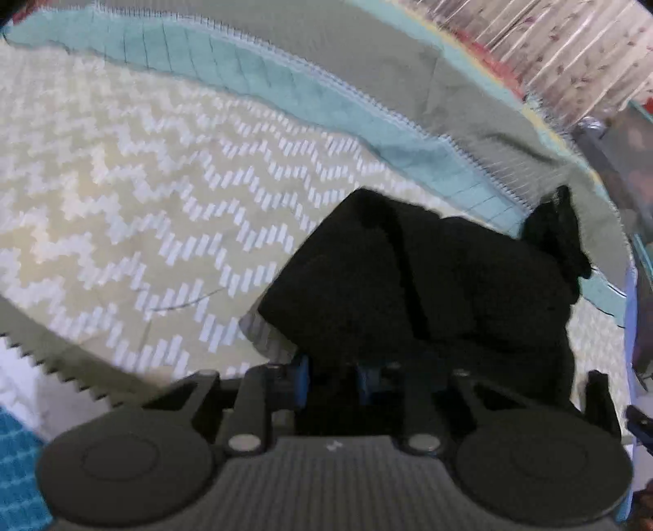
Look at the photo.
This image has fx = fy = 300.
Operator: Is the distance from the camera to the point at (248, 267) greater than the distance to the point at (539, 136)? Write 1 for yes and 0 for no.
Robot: 0
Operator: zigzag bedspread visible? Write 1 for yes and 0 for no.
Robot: 1
